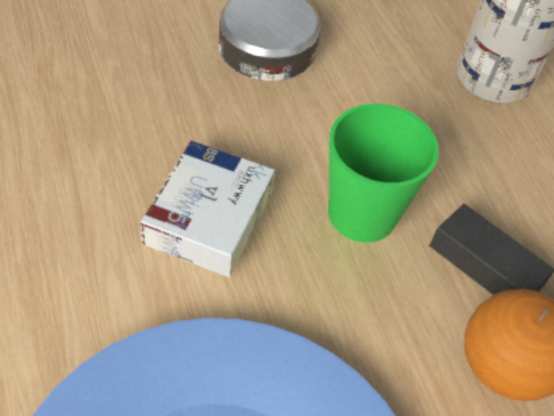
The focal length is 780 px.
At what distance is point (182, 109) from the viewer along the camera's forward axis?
630 millimetres

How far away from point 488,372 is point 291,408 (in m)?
0.121

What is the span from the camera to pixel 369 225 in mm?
544

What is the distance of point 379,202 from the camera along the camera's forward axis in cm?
51.6

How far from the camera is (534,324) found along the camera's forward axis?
0.465 meters

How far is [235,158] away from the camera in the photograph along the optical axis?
56.8 cm

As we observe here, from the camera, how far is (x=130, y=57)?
66.1 cm

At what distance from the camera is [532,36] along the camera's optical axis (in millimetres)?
602

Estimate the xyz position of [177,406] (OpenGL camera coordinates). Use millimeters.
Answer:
(-61, -122, -476)

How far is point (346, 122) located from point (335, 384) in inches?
6.94

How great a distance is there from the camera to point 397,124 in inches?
21.50

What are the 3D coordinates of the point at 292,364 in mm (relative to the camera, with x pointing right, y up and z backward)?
(10, -98, -489)

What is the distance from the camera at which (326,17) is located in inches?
28.05

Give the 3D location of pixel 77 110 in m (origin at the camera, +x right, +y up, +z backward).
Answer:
(-0.159, 0.077, -0.620)
